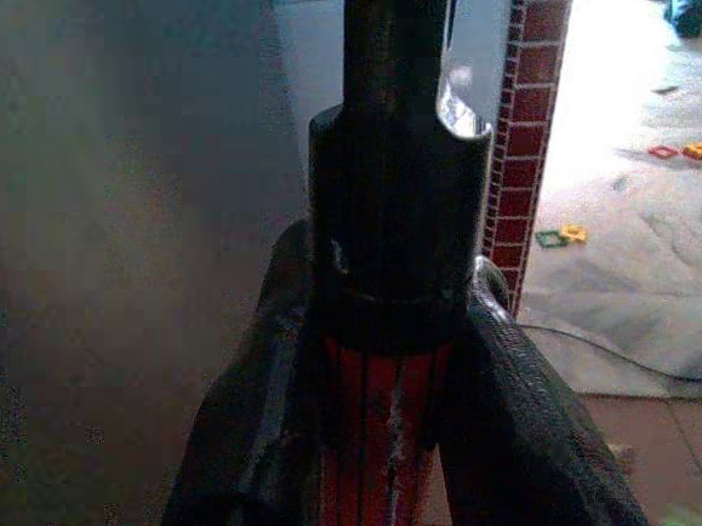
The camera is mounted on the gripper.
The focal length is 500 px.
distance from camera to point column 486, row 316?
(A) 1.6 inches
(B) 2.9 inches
B
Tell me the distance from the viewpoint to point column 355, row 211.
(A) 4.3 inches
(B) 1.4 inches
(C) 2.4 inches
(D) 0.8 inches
C
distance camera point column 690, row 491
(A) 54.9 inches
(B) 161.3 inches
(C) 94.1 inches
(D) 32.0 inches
D
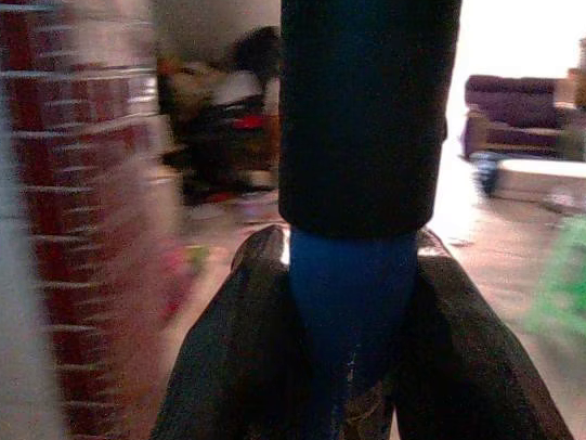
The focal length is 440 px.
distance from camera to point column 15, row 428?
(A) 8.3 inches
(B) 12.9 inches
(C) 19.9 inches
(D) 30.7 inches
C
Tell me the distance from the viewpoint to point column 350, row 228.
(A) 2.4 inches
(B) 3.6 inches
A
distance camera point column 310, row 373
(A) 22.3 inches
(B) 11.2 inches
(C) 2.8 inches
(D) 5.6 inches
C
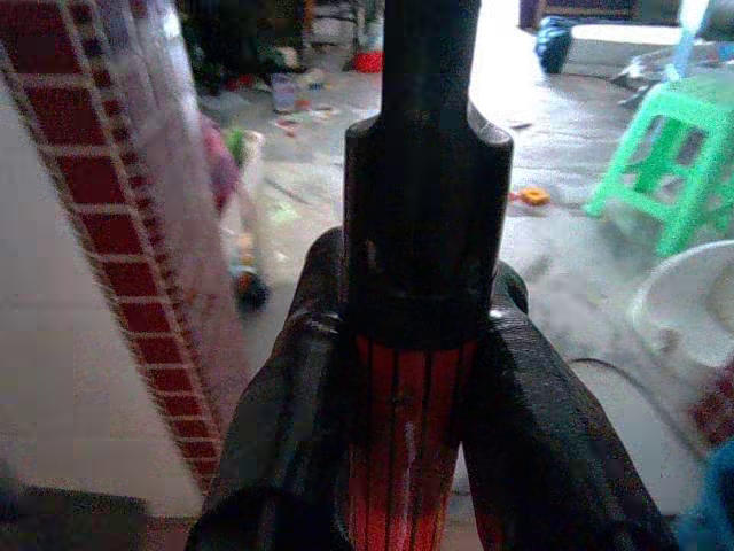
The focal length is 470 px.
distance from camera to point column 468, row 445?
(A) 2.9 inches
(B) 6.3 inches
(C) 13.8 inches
A
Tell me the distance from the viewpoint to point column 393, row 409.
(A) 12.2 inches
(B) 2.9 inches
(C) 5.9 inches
B
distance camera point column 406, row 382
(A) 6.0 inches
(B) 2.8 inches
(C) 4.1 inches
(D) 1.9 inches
B
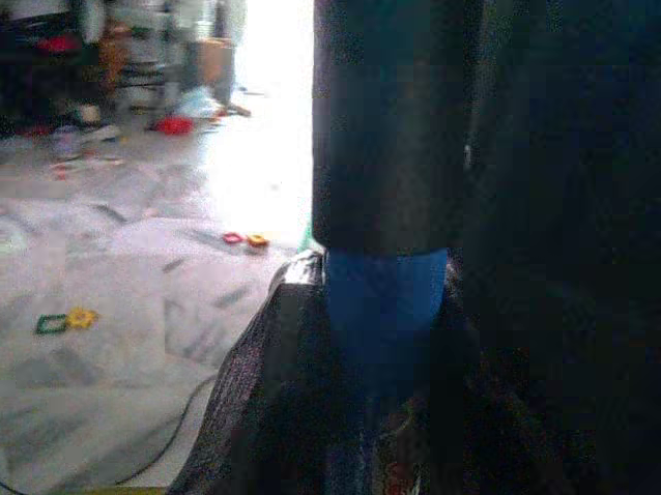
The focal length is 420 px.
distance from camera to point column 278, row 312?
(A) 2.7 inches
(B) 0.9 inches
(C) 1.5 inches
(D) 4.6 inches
A
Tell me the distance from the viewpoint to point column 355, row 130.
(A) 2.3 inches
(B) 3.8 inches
A
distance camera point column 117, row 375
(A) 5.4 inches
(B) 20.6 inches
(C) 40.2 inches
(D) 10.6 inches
C
